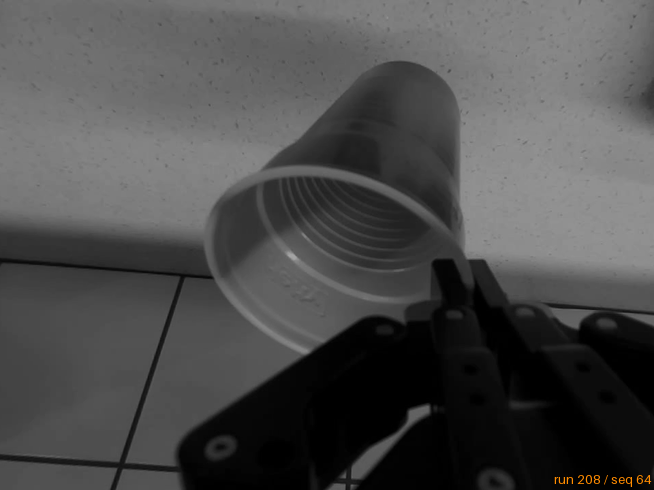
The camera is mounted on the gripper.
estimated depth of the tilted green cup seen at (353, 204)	8.2 in
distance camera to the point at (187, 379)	21.0 in
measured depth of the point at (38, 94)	16.2 in
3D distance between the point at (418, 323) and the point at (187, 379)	17.8 in
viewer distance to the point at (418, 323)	5.2 in
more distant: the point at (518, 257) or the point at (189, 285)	the point at (189, 285)
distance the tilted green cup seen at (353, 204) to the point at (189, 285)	16.9 in
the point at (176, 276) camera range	23.9 in
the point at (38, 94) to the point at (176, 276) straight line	10.0 in
